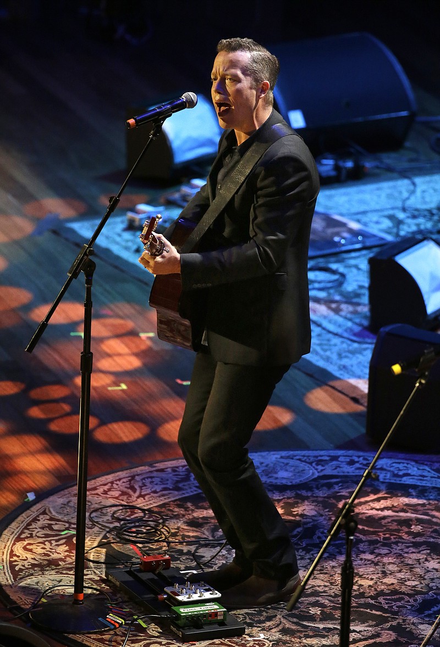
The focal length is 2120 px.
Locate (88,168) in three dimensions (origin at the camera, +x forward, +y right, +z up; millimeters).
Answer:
(16344, -1013, 1191)

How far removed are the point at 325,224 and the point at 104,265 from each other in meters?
2.24

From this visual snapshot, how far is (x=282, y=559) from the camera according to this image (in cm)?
650

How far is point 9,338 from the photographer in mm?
10875

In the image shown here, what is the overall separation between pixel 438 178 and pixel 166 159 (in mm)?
2578

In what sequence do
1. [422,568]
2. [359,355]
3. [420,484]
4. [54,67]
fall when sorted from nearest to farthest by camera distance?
1. [422,568]
2. [420,484]
3. [359,355]
4. [54,67]

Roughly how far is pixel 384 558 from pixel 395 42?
15.5 m

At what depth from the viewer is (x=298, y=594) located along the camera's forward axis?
196 inches

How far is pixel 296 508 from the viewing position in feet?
26.0

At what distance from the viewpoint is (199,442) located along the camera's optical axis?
6.34 meters

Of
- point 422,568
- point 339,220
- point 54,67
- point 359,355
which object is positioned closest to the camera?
point 422,568

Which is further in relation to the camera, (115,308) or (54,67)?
(54,67)

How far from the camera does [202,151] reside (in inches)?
642

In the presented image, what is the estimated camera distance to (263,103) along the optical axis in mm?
5992

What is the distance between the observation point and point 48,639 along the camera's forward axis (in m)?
6.09

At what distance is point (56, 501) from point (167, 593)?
1.44 meters

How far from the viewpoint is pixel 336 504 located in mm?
7977

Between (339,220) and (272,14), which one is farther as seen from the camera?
(272,14)

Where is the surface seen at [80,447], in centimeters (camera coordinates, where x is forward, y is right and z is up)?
(626, -41, -37)

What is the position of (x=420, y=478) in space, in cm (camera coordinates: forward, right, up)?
(842, 79, -62)

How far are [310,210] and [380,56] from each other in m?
12.1

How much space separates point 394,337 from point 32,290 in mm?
3579

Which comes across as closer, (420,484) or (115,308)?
(420,484)
